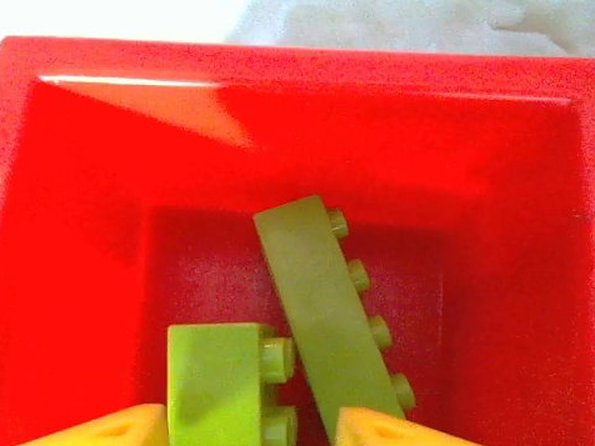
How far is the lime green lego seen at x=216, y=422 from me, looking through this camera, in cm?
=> 9.5
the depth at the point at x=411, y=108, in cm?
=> 9.6
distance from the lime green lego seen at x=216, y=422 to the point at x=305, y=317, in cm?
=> 3.8
